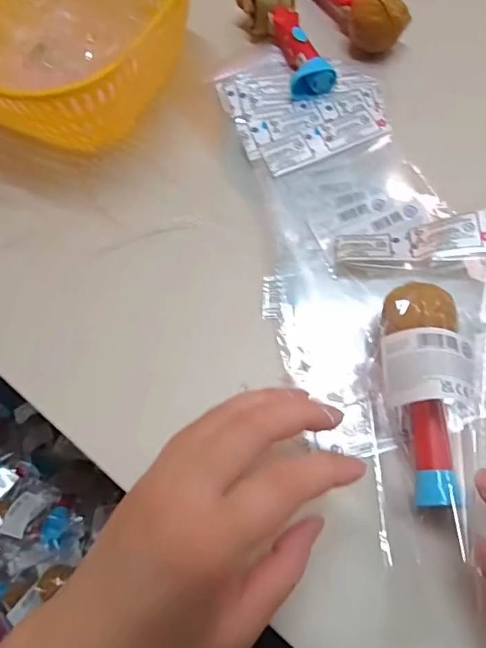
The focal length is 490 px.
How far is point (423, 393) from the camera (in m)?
0.24
